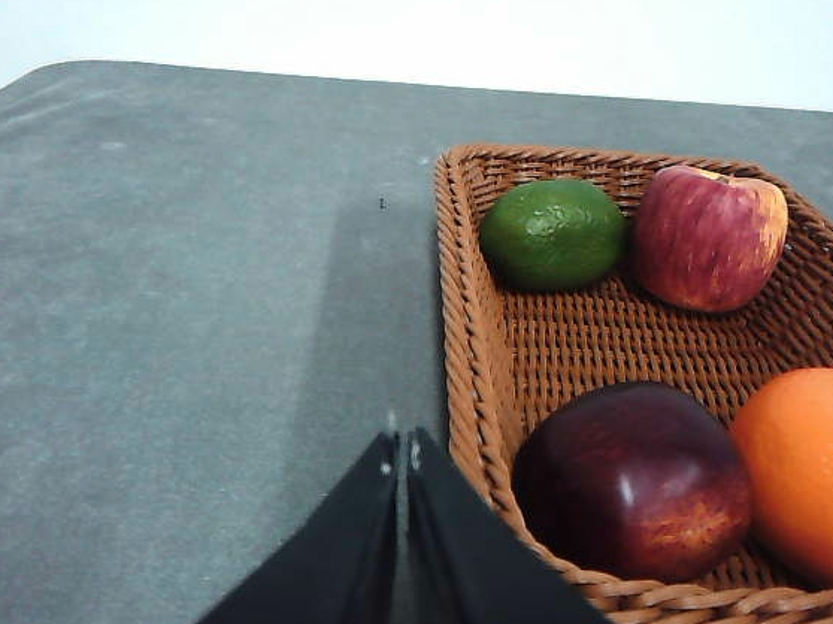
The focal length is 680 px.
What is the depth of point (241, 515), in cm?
24.6
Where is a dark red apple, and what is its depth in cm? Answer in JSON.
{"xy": [636, 478], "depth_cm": 19.0}
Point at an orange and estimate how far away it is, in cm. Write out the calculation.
Location: (808, 472)
Endpoints: (799, 370), (799, 571)
Span in the image = 571 - 370 = 201 px
Real span ~ 6.5 cm
Distance = focal length * real span / span in the image = 680 * 6.5 / 201 = 22.0 cm
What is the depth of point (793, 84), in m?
0.728
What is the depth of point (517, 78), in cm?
72.3
